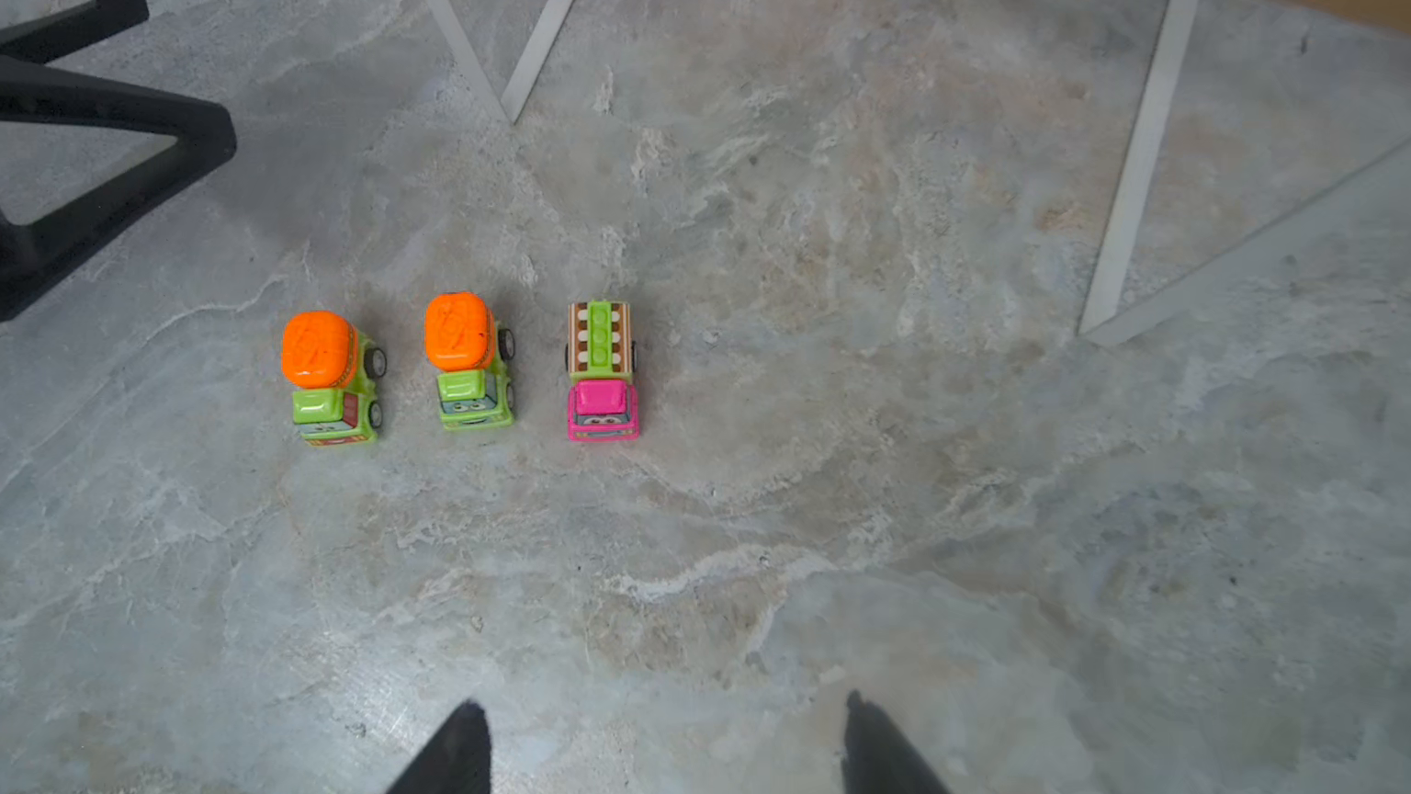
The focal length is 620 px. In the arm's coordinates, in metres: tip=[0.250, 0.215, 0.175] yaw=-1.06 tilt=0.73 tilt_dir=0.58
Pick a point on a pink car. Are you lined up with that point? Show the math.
Pink car: at (599, 402)
Going straight down, the gripper lands at: (685, 626)
Error right in the image ≈ -0.033 m
Error up in the image ≈ 0.080 m
Image right, in the arm's axes = (cos(yaw), sin(yaw)) = (cos(-1.06), sin(-1.06)) = (0.489, -0.872)
Image up, in the arm's axes = (-sin(yaw), cos(yaw)) = (0.872, 0.489)
Move = error right × image right + error up × image up = -0.033 × (0.489, -0.872) + 0.080 × (0.872, 0.489) = (0.054, 0.068) m
New position = tip + move = (0.250, 0.215) + (0.054, 0.068) = (0.304, 0.283) m
Length of the move = √(0.054² + 0.068²) = 0.087 m
Lined up (within 0.02 m)? 0.087 ≥ 0.02, so no
